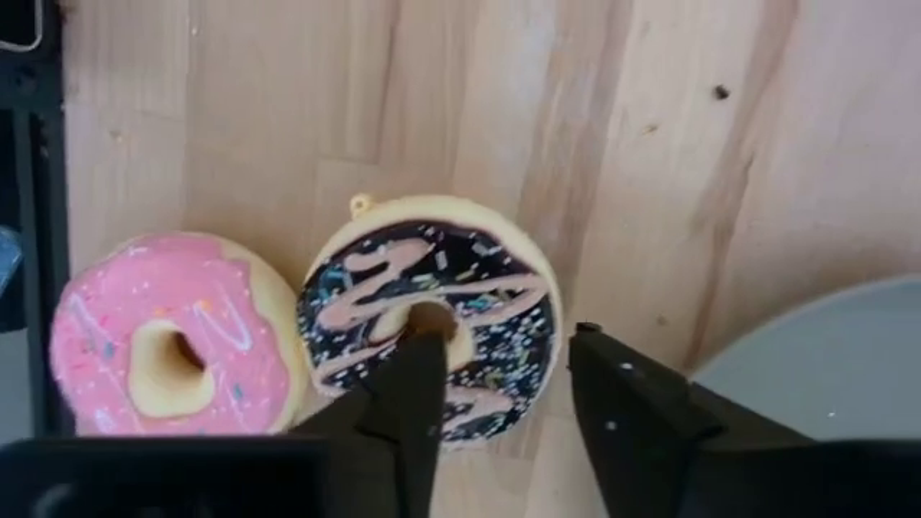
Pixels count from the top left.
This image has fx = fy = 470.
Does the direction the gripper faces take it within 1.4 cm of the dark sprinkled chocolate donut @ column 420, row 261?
no
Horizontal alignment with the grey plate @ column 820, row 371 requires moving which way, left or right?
right
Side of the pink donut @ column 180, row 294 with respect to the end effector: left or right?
left
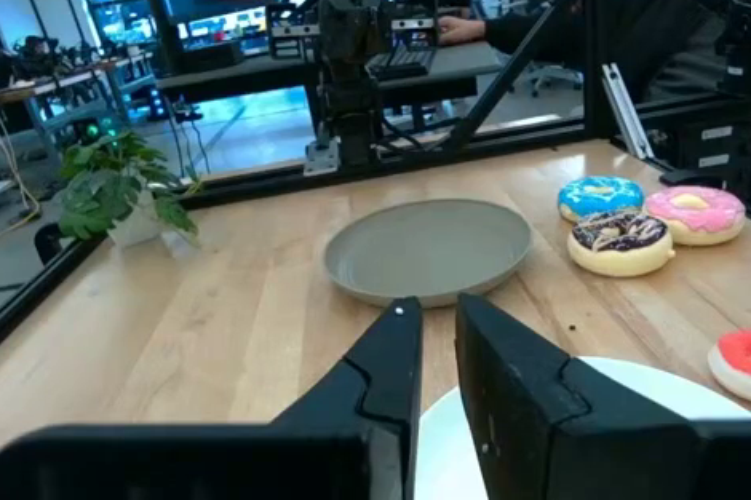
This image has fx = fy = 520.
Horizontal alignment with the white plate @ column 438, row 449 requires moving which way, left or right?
right
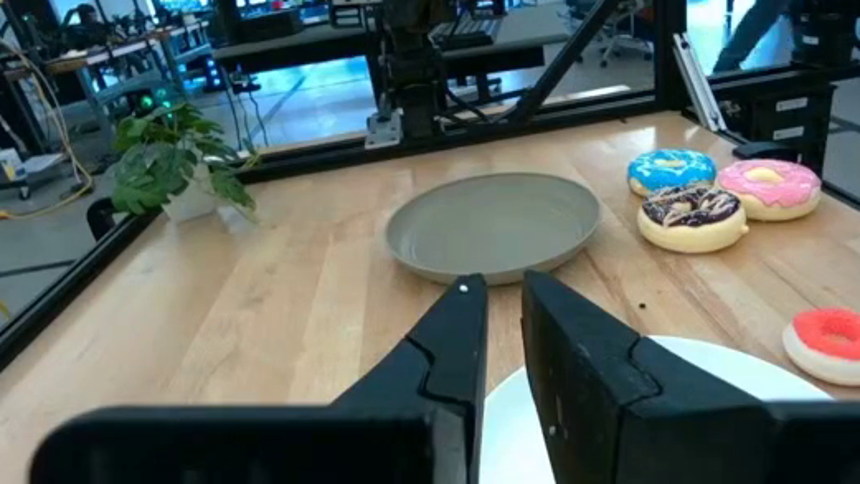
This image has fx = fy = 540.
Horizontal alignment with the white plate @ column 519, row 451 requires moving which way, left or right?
right
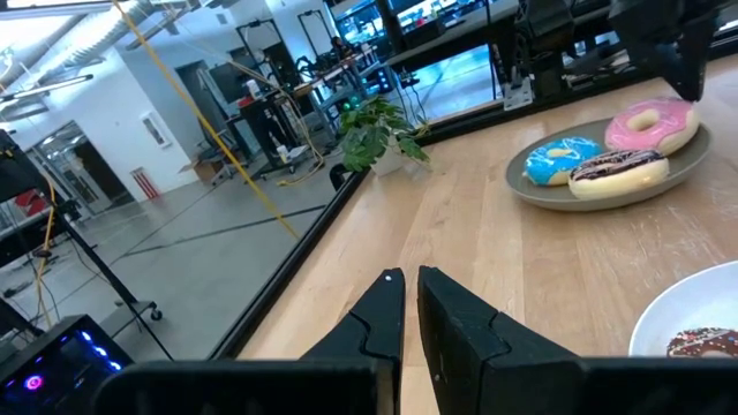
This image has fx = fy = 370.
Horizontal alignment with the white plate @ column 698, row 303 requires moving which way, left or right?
right
